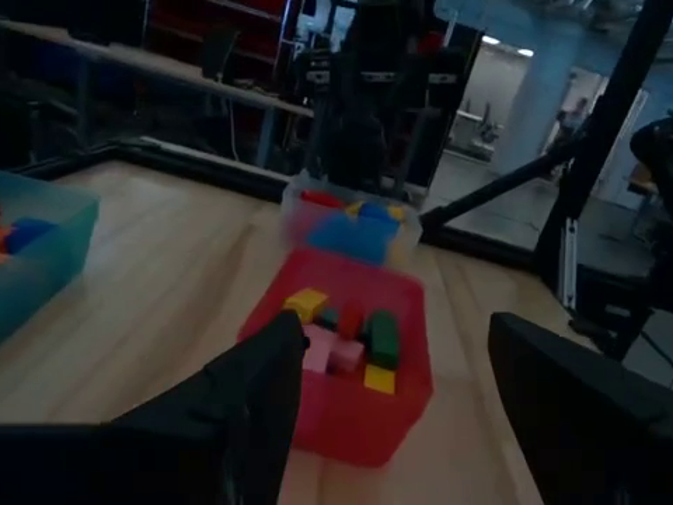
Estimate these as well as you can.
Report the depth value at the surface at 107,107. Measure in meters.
4.00 m
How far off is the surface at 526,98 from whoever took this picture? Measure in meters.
4.14 m
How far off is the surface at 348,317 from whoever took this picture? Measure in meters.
0.38 m
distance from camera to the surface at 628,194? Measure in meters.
3.62 m
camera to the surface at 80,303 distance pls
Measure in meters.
0.38 m
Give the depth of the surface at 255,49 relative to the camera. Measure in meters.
3.66 m
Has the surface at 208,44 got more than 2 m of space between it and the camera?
Yes
